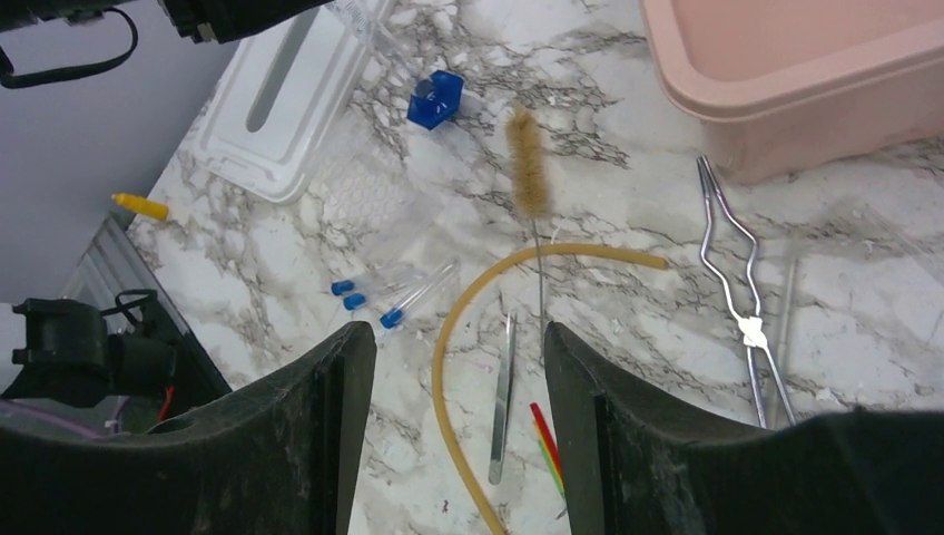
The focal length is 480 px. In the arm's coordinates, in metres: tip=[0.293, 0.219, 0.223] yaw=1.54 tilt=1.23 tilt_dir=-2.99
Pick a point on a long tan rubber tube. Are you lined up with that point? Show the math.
Long tan rubber tube: pixel (584, 250)
Spot straight below the gripper: (603, 383)
Gap right in the image ≈ -0.005 m
Gap up in the image ≈ 0.094 m
Image right, in the arm's axes = (cos(yaw), sin(yaw)) = (cos(1.54), sin(1.54)) = (0.031, 1.000)
Image up, in the arm's axes = (-sin(yaw), cos(yaw)) = (-1.000, 0.031)
Move = gap right × image right + gap up × image up = -0.005 × (0.031, 1.000) + 0.094 × (-1.000, 0.031) = (-0.094, -0.002) m
Goal = tip + move = (0.293, 0.219) + (-0.094, -0.002) = (0.199, 0.217) m
Distance to move = √((-0.094)² + (-0.002)²) = 0.094 m
Lined up (within 0.02 m)? 0.094 ≥ 0.02, so no
